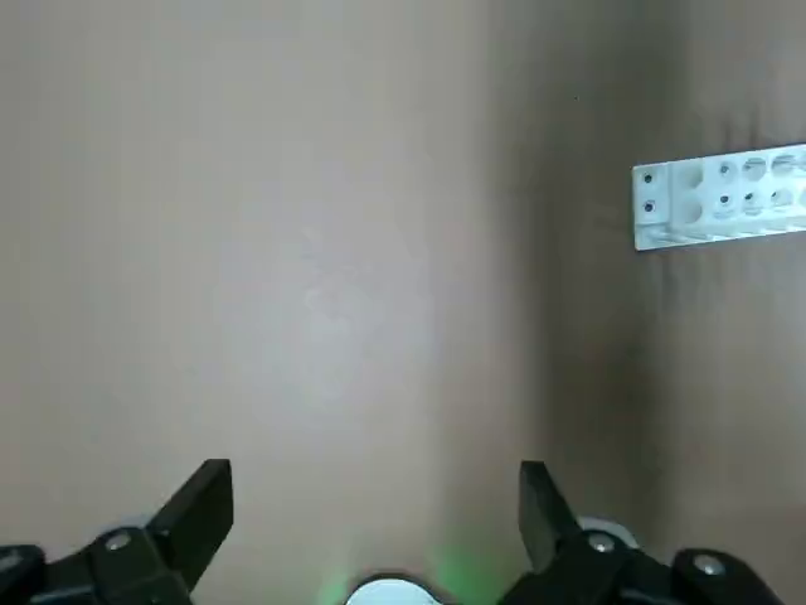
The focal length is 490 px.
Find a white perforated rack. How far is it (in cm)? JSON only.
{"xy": [732, 195], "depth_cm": 52.5}
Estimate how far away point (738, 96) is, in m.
0.554
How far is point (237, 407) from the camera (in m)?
0.659
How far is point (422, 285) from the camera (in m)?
0.614
